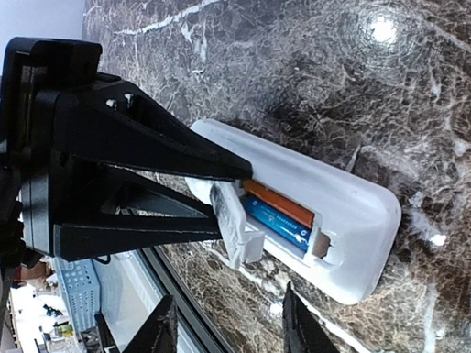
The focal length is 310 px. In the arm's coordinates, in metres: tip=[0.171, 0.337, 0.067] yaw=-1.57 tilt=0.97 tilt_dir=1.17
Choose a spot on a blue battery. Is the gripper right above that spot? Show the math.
Blue battery: at (279, 222)
Where the gripper would land: (305, 273)
Gap right in the image ≈ -0.017 m
Gap up in the image ≈ 0.018 m
Image right, in the arm's axes = (cos(yaw), sin(yaw)) = (cos(-1.57), sin(-1.57)) = (0.001, -1.000)
Image up, in the arm's axes = (-sin(yaw), cos(yaw)) = (1.000, 0.001)
Move = gap right · image right + gap up · image up = -0.017 · (0.001, -1.000) + 0.018 · (1.000, 0.001) = (0.018, 0.017) m
New position = tip + move = (0.171, 0.337) + (0.018, 0.017) = (0.189, 0.354) m
Distance to move = √(0.018² + 0.017²) = 0.025 m
Lined up (within 0.02 m)? 0.025 ≥ 0.02, so no
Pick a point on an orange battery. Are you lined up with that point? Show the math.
Orange battery: at (283, 204)
Where the gripper would land: (305, 273)
Gap right in the image ≈ -0.015 m
Gap up in the image ≈ 0.026 m
Image right, in the arm's axes = (cos(yaw), sin(yaw)) = (cos(-1.57), sin(-1.57)) = (0.001, -1.000)
Image up, in the arm's axes = (-sin(yaw), cos(yaw)) = (1.000, 0.001)
Move = gap right · image right + gap up · image up = -0.015 · (0.001, -1.000) + 0.026 · (1.000, 0.001) = (0.026, 0.015) m
New position = tip + move = (0.171, 0.337) + (0.026, 0.015) = (0.197, 0.352) m
Distance to move = √(0.026² + 0.015²) = 0.030 m
Lined up (within 0.02 m)? 0.030 ≥ 0.02, so no
